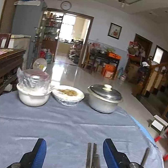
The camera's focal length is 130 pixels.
- The plastic-wrapped white bowl @ 33,97 or the lidded metal pot @ 105,99: which one is nearer the camera?
= plastic-wrapped white bowl
- The spot at 8,68 or the grey-clothed round table @ 53,128: which one is nearer the camera?
= grey-clothed round table @ 53,128
- The spot at 23,43 or the spot at 141,142: which one is nearer the camera?
= spot at 141,142
- The spot at 141,26 or the spot at 82,130: which one is nearer the camera?
= spot at 82,130
